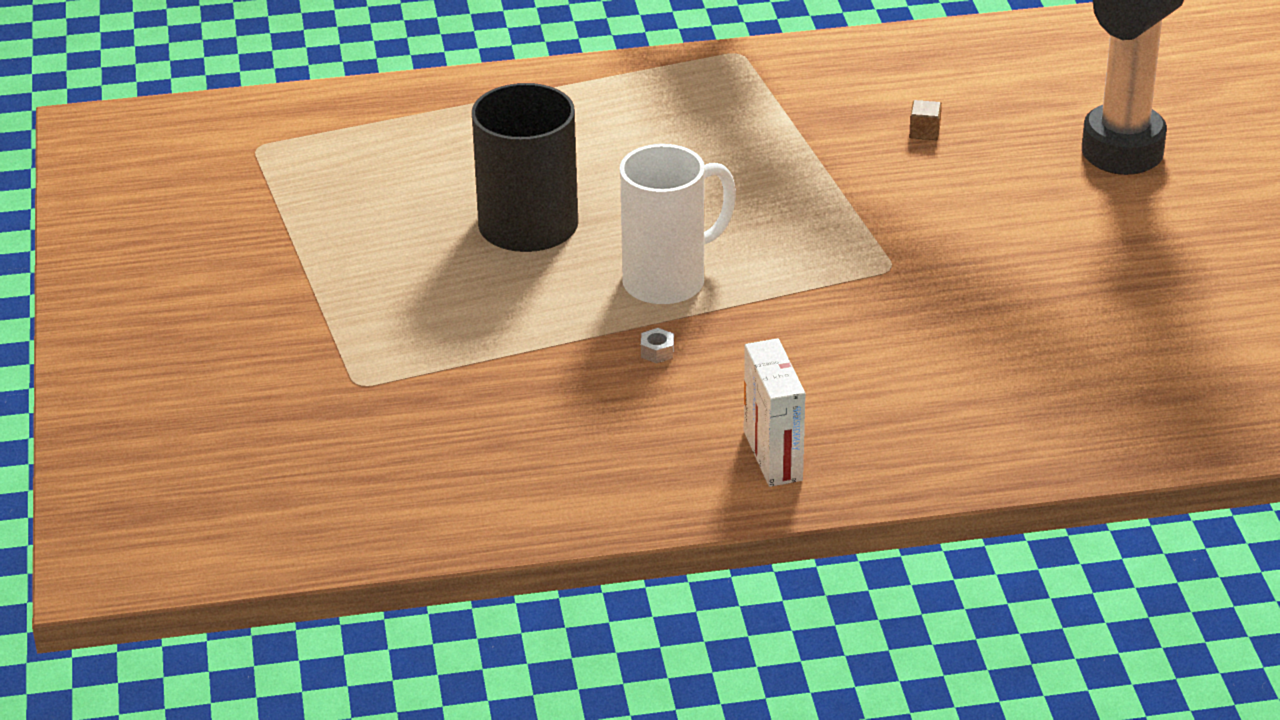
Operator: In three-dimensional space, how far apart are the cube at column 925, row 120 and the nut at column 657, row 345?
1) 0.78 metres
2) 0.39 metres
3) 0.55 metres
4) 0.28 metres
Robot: 2
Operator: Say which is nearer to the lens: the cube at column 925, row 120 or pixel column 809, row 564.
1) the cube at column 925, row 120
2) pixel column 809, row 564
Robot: 1
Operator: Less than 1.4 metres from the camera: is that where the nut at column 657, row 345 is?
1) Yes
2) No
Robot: 2
